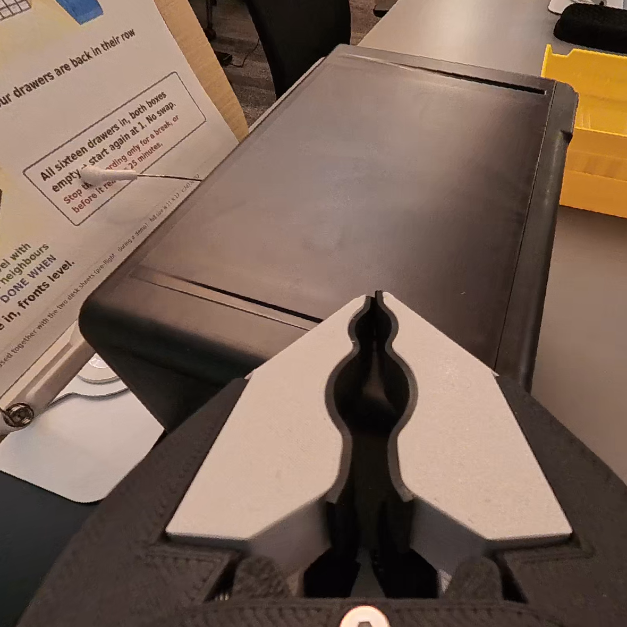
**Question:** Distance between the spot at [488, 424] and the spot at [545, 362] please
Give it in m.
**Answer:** 0.348

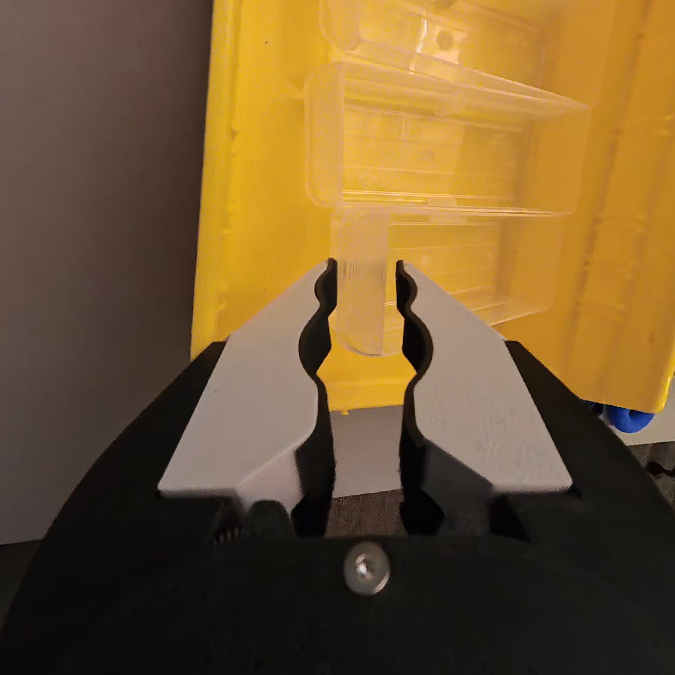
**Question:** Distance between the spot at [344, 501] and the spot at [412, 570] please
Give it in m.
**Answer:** 1.245

